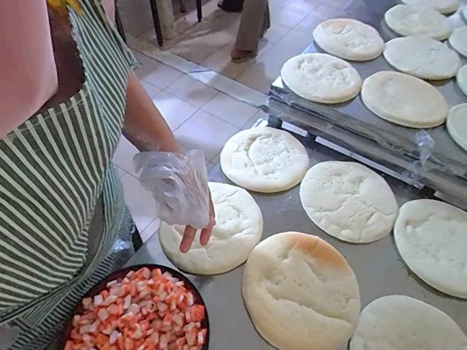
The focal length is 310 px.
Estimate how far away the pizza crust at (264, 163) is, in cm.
72.3
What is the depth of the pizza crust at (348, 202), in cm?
64.9
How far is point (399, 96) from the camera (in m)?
0.74
